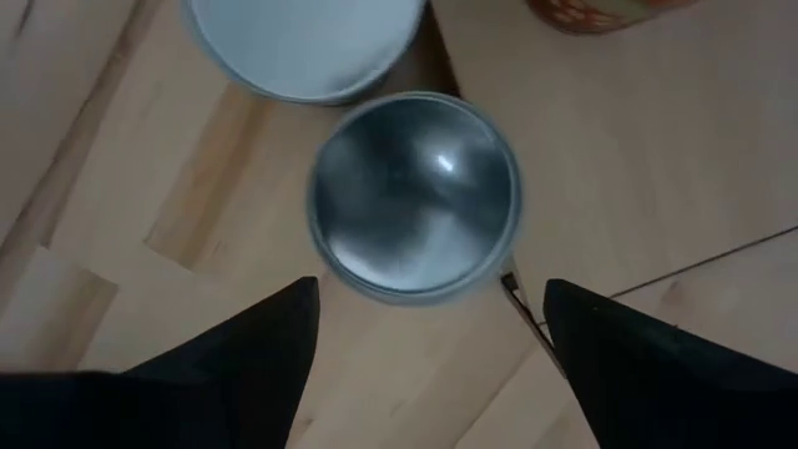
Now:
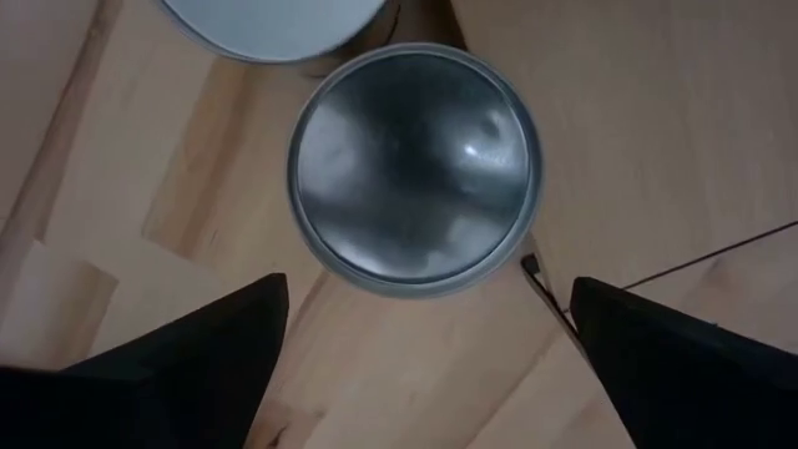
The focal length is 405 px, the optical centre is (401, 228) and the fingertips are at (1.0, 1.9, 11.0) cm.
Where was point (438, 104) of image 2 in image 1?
[434, 138]
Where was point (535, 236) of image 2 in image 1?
[514, 256]
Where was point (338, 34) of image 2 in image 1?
[355, 79]
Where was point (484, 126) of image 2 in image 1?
[473, 157]
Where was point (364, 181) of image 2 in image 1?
[368, 201]
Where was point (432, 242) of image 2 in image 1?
[426, 256]
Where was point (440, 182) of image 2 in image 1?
[434, 204]
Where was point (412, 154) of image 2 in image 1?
[410, 178]
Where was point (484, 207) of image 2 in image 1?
[472, 227]
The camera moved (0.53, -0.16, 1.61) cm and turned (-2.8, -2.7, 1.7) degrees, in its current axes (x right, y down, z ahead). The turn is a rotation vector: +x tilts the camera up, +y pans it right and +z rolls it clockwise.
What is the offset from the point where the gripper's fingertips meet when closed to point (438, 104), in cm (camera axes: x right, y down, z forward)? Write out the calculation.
Same point in image 1: (434, 138)
Lens distortion: small
Corrected for the turn = (434, 138) rotated by (2.8, 2.7, -1.7) degrees = (451, 115)
Parallax in x = 451 − 438 = 13 px
Pixels from centre = 451 − 401 = 50 px
Depth = (focal length × move right − pixels from centre × move ahead) ÷ parallax = (405 × 0.53 − 50 × 1.61) ÷ 13 = (214.65 − 80.5) ÷ 13 = 134.15 ÷ 13 = 10.3 cm
Right of the camera = (x − centre x) × depth ÷ focal length = (438 − 401) × 10.3 ÷ 405 = 0.9 cm
Down from the camera = (y − centre y) × depth ÷ focal length = (104 − 228) × 10.3 ÷ 405 = -3.2 cm
Offset = (right, down, depth) − fingertips = (0.9, -3.2, 10.3) − (1.0, 1.9, 11.0) = (-0.1, -5.1, -0.7) cm
Between the fingers? no
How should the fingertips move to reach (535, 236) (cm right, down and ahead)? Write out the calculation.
Same point in image 1: (514, 256)
Lens distortion: small
Corrected for the turn = (514, 256) rotated by (2.8, 2.7, -1.7) degrees = (535, 233)
Parallax in y = 233 − 236 = -3 px, too small to triangulate
Depth ≈ 16.1 cm
Right of the camera = (x − centre x) × depth ÷ focal length = (535 − 401) × 16.1 ÷ 405 = 5.3 cm
Down from the camera = (y − centre y) × depth ÷ focal length = (236 − 228) × 16.1 ÷ 405 = 0.3 cm
Offset = (right, down, depth) − fingertips = (5.3, 0.3, 16.1) − (1.0, 1.9, 11.0) = (4.3, -1.6, 5.1) cm
Between the fingers? no
